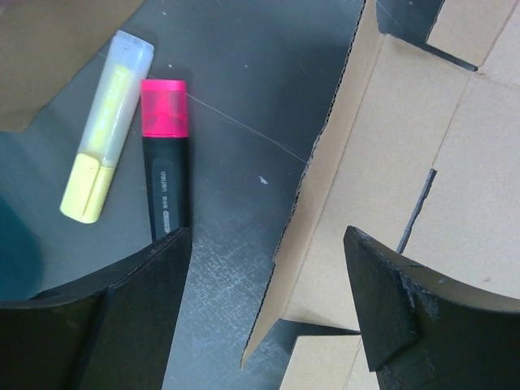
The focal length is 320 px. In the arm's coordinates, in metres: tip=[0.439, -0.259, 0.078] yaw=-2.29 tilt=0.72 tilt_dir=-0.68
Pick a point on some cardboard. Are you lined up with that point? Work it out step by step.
Cardboard: at (49, 36)
Where the gripper would land, going straight down: (270, 211)
Gap right in the picture ~ -0.107 m
Gap up in the picture ~ 0.096 m
Picture right, in the arm's axes = (cos(yaw), sin(yaw)) = (cos(-2.29), sin(-2.29)) = (-0.659, -0.752)
Picture up, in the arm's axes = (-sin(yaw), cos(yaw)) = (0.752, -0.659)
Move = gap right * picture right + gap up * picture up = -0.107 * (-0.659, -0.752) + 0.096 * (0.752, -0.659) = (0.143, 0.017) m
Goal = tip + move = (0.439, -0.259) + (0.143, 0.017) = (0.582, -0.242) m
Distance to move = sqrt(0.143**2 + 0.017**2) = 0.144 m
Lined up (within 0.02 m)? 0.144 >= 0.02, so no
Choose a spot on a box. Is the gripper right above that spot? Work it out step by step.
Box: at (414, 164)
Where the gripper would land, going straight down: (270, 211)
Gap right in the picture ~ 0.090 m
Gap up in the picture ~ 0.031 m
Picture right, in the arm's axes = (cos(yaw), sin(yaw)) = (cos(-2.29), sin(-2.29)) = (-0.659, -0.752)
Picture up, in the arm's axes = (-sin(yaw), cos(yaw)) = (0.752, -0.659)
Move = gap right * picture right + gap up * picture up = 0.090 * (-0.659, -0.752) + 0.031 * (0.752, -0.659) = (-0.036, -0.088) m
Goal = tip + move = (0.439, -0.259) + (-0.036, -0.088) = (0.403, -0.347) m
Distance to move = sqrt((-0.036)**2 + (-0.088)**2) = 0.095 m
Lined up (within 0.02 m)? 0.095 >= 0.02, so no
